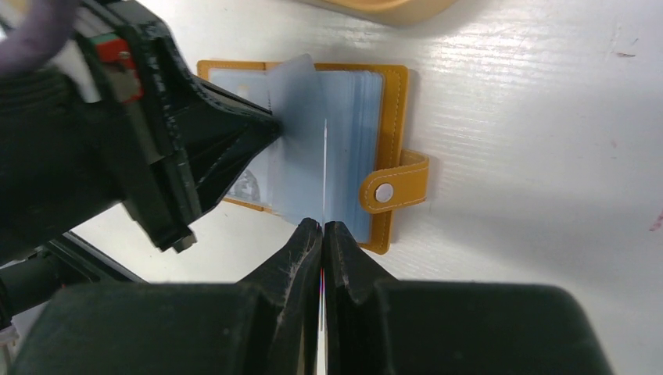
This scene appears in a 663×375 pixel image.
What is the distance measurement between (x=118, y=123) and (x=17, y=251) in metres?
0.06

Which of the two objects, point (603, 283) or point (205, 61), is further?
point (205, 61)

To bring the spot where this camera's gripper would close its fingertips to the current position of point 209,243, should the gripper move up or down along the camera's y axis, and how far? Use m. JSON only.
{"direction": "down", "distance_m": 0.031}

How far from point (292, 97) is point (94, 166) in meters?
0.12

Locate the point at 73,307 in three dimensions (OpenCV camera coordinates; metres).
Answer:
(-0.025, 0.012, 0.032)

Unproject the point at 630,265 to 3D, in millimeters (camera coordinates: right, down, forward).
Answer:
(132, 35, 146)

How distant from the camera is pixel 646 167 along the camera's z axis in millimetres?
136

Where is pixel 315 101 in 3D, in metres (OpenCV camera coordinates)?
(-0.008, -0.048, 0.194)

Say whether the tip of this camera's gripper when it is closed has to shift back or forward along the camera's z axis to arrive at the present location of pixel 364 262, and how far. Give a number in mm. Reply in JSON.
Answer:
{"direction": "back", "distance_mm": 56}

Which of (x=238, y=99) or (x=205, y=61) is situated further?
(x=205, y=61)

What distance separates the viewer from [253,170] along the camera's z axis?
23.5cm

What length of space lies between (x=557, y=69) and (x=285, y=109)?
141mm

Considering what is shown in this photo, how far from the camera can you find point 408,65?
0.17 metres

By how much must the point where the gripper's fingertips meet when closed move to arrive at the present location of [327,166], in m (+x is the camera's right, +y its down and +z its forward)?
(0.002, -0.029, 0.048)

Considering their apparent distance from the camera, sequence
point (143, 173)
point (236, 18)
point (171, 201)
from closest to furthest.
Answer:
1. point (143, 173)
2. point (171, 201)
3. point (236, 18)

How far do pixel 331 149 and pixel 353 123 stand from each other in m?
0.02

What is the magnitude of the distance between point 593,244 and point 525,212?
30 mm

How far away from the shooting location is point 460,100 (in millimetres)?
166

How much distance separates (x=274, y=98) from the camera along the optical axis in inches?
8.37

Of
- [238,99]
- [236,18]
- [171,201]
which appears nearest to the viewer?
[171,201]

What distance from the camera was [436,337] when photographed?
3.1 cm

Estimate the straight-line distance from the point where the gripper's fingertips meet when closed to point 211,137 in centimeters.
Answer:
7.2

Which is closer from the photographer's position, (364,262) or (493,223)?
(364,262)

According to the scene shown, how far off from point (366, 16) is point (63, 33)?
12.8 centimetres

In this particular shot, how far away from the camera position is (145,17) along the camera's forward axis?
102 mm

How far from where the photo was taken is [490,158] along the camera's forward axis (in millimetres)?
165

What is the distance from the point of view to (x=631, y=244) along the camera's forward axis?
0.14 meters
